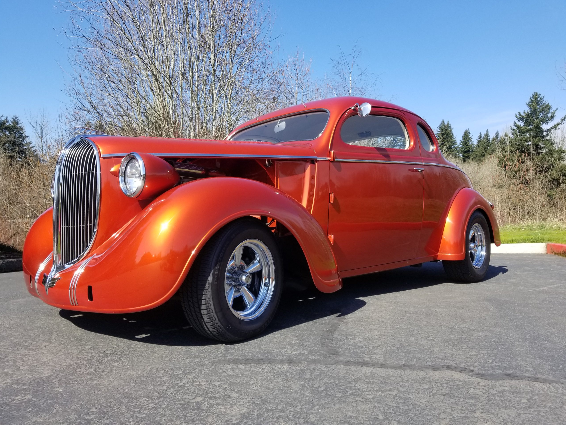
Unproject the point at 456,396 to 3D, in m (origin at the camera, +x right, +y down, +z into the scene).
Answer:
(0.77, 0.82, 1.92)

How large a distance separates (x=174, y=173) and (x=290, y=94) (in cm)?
904

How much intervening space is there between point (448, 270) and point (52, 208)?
400 centimetres

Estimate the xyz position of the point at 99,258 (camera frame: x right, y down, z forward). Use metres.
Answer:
(-1.07, 0.27, 2.53)

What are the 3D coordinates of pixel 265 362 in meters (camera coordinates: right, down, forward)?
(-0.09, 0.81, 2.33)

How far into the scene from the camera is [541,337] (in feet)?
9.25

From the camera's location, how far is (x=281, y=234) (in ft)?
11.0

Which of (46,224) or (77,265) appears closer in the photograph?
(77,265)

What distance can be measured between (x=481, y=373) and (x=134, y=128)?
734cm

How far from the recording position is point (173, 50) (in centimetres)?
795

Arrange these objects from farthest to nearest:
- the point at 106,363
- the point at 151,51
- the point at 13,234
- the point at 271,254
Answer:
the point at 13,234 > the point at 151,51 > the point at 271,254 > the point at 106,363

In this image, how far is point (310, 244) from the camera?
309cm

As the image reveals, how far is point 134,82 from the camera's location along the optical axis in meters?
7.90

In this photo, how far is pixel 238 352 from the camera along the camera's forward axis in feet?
8.22

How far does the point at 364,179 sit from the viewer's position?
3776 mm

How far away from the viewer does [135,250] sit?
245 cm

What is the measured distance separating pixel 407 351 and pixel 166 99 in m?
6.82

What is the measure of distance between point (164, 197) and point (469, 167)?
33.8m

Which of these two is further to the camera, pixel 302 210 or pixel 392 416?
pixel 302 210

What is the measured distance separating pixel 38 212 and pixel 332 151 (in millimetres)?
7998

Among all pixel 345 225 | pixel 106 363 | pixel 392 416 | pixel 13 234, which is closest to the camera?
pixel 392 416

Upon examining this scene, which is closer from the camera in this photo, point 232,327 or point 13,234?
point 232,327

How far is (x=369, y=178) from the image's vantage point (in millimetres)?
3809
